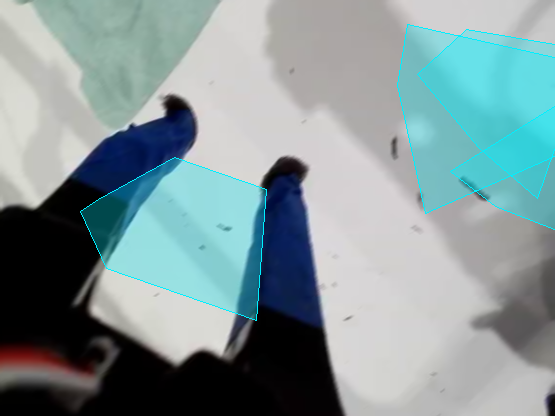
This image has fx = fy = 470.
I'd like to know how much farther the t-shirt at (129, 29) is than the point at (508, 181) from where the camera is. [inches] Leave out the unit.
2.6
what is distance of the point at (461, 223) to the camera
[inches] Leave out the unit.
8.7
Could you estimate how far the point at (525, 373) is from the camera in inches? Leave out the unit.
9.6
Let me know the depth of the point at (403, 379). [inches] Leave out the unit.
11.3
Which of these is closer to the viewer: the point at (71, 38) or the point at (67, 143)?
point at (71, 38)
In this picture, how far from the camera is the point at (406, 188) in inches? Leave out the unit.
8.9
